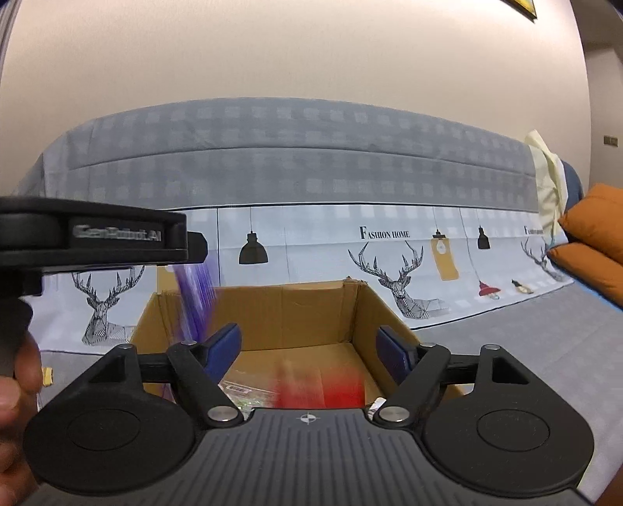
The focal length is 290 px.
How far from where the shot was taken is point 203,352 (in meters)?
0.09

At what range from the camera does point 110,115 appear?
1.664 feet

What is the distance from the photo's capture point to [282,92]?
2.290 feet

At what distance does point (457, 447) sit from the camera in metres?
0.04

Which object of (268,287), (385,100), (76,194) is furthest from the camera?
(385,100)

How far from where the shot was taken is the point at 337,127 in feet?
2.03

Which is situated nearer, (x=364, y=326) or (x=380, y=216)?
(x=364, y=326)

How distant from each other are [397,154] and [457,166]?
0.20m

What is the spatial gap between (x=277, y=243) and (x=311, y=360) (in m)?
0.27

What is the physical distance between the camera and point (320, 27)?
25.79 inches

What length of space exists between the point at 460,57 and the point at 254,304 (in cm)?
107.2

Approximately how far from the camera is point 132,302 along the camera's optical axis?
1.596 ft

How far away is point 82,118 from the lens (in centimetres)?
58.1

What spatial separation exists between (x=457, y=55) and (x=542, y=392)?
3.736 ft

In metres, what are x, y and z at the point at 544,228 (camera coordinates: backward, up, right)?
(-0.802, 0.118, 0.862)

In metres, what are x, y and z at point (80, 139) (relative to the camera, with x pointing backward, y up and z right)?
(-0.484, 0.287, -0.540)

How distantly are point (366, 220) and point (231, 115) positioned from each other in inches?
15.04

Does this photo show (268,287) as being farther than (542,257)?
No

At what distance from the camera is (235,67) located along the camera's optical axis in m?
0.65

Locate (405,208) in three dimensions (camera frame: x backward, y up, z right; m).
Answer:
(-0.668, 0.126, 0.231)

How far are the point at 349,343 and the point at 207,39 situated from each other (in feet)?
2.76

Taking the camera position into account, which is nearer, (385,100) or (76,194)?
(76,194)

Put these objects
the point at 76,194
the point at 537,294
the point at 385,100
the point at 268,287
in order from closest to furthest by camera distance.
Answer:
the point at 268,287 → the point at 76,194 → the point at 537,294 → the point at 385,100
